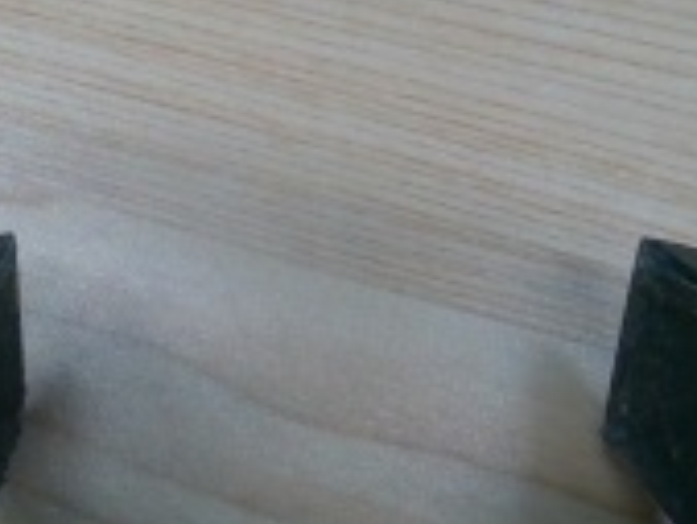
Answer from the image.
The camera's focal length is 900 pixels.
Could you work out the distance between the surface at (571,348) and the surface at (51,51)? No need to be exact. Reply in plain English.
Estimated: 8 cm.
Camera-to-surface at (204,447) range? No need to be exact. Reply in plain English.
Depth: 10 cm.
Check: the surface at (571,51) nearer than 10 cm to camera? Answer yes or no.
No.
